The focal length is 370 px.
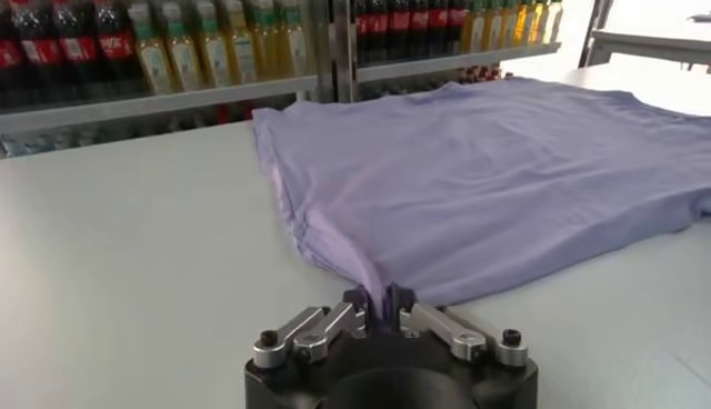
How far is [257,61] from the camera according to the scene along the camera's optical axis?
3.226 feet

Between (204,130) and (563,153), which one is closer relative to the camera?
(563,153)

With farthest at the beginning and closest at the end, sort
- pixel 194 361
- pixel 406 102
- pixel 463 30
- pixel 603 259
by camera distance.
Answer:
pixel 463 30, pixel 406 102, pixel 603 259, pixel 194 361

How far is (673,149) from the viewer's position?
0.408 metres

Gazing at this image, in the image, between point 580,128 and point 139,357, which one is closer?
point 139,357

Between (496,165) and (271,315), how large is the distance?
10.45 inches

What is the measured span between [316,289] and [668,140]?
459 millimetres

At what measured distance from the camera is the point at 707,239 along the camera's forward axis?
0.283 m

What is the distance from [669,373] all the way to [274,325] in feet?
0.708

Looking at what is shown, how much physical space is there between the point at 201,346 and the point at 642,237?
33.1 cm

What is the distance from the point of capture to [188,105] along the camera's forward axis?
37.14 inches

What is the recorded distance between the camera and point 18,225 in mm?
311

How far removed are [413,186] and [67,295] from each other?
0.275 meters

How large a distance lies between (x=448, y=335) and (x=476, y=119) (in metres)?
0.393

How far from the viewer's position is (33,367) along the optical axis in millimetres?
199

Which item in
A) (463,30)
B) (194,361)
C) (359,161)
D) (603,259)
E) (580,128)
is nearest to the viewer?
(194,361)

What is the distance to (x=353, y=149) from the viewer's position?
1.374ft

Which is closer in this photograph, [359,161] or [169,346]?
[169,346]

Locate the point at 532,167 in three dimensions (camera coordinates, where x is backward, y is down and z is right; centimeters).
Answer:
(-36.3, -4.3, 17.6)

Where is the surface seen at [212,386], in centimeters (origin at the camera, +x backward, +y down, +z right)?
(-18.9, 9.1, -7.4)

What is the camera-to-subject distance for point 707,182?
340mm

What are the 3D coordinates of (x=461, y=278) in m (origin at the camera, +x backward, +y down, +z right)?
(-0.256, 0.047, 0.074)

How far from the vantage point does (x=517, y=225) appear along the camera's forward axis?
285mm
